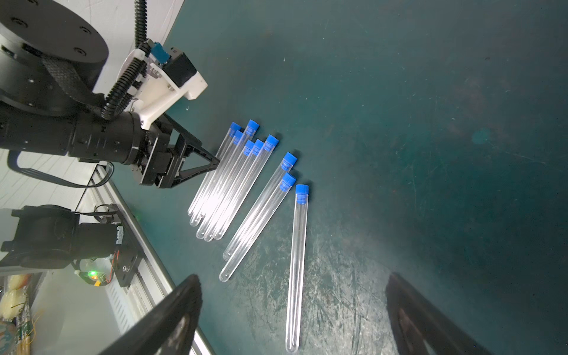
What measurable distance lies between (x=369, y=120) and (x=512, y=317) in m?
0.19

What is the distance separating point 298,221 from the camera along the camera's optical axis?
0.23 metres

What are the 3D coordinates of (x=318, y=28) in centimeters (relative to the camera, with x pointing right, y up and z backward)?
(4.3, 20.2, -29.9)

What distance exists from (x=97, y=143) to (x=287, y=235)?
0.22 meters

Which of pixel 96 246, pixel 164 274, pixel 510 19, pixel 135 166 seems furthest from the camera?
pixel 96 246

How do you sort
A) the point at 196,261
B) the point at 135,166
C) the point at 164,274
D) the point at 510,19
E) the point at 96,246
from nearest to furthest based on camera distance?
the point at 510,19
the point at 135,166
the point at 196,261
the point at 164,274
the point at 96,246

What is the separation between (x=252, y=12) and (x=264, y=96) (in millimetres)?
202

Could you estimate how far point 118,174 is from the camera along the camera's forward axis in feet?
1.69

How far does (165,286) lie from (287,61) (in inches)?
15.08

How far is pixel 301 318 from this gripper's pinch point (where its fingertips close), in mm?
146

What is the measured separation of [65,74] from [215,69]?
0.950 feet

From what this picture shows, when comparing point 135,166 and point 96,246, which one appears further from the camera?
point 96,246

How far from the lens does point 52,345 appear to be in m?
0.45

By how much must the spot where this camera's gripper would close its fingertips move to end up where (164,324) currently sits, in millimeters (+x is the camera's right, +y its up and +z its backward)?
(-48, -2, 21)

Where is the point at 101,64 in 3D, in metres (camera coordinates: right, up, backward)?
(-0.155, 0.082, -0.163)

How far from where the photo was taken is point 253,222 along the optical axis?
26.8 centimetres

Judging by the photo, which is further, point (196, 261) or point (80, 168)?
point (80, 168)

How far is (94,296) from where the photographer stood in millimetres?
416

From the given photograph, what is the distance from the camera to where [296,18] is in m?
0.33

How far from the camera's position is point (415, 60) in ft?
0.72

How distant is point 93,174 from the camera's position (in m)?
0.59

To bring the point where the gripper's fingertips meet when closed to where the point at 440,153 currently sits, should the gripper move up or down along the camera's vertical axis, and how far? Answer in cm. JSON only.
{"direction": "up", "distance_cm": 6.8}

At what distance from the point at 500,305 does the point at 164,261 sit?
16.49 inches

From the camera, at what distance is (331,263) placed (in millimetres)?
208

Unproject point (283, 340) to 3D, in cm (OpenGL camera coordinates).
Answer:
(-0.7, -16.6, -21.2)

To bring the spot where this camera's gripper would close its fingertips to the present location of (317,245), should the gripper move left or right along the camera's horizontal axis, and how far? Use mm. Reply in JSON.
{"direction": "right", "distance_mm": 30}

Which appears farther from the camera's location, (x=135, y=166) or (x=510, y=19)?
(x=135, y=166)
